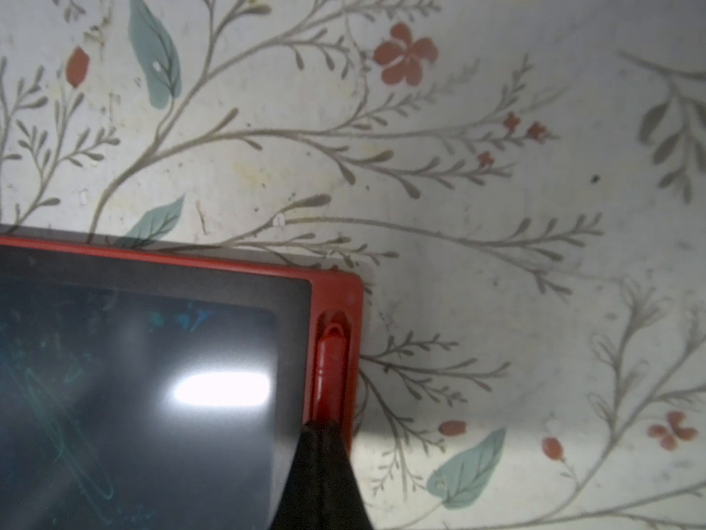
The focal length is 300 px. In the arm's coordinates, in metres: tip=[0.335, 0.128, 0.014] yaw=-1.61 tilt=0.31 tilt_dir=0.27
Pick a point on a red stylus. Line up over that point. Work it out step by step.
Red stylus: at (330, 366)
Going straight down, the gripper lands at: (328, 423)
Error right in the image ~ 0.001 m
Error up in the image ~ 0.022 m
Image right, in the arm's axes = (cos(yaw), sin(yaw)) = (cos(-1.61), sin(-1.61)) = (-0.039, -0.999)
Image up, in the arm's axes = (-sin(yaw), cos(yaw)) = (0.999, -0.039)
Move = error right * image right + error up * image up = 0.001 * (-0.039, -0.999) + 0.022 * (0.999, -0.039) = (0.022, -0.002) m
Target = tip + move = (0.335, 0.128) + (0.022, -0.002) = (0.357, 0.126) m
Length of the move = sqrt(0.022**2 + (-0.002)**2) = 0.022 m
Lined up already (within 0.02 m)? 0.022 >= 0.02, so no
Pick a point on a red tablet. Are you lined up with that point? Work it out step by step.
Red tablet: at (338, 290)
Going straight down, the gripper lands at: (328, 423)
Error right in the image ~ 0.003 m
Error up in the image ~ 0.044 m
Image right, in the arm's axes = (cos(yaw), sin(yaw)) = (cos(-1.61), sin(-1.61)) = (-0.039, -0.999)
Image up, in the arm's axes = (-sin(yaw), cos(yaw)) = (0.999, -0.039)
Move = error right * image right + error up * image up = 0.003 * (-0.039, -0.999) + 0.044 * (0.999, -0.039) = (0.044, -0.005) m
Target = tip + move = (0.335, 0.128) + (0.044, -0.005) = (0.379, 0.123) m
Length of the move = sqrt(0.044**2 + (-0.005)**2) = 0.044 m
Lined up (within 0.02 m)? 0.044 >= 0.02, so no
